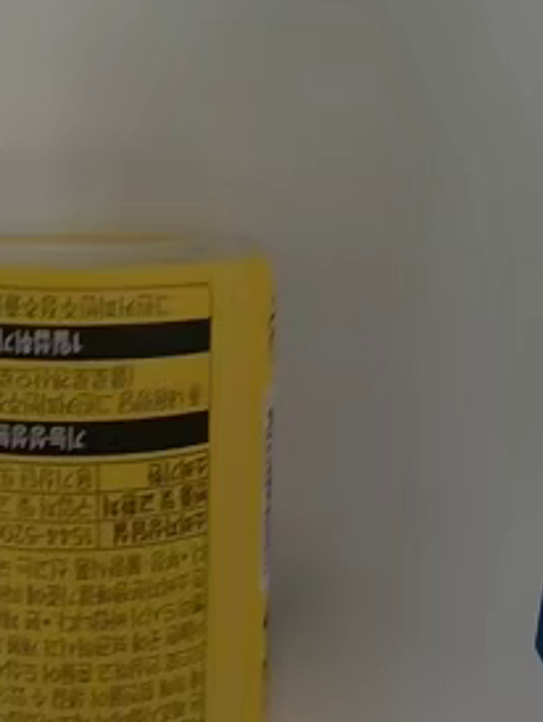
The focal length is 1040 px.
the spot at pixel column 517, row 262 depth from viewpoint (cm): 18
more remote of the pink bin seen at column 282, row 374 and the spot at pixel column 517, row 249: Not in the image.
the bottle seen at column 75, row 712 camera distance (cm): 15
measured depth of the spot at pixel column 375, row 417 (cm): 19
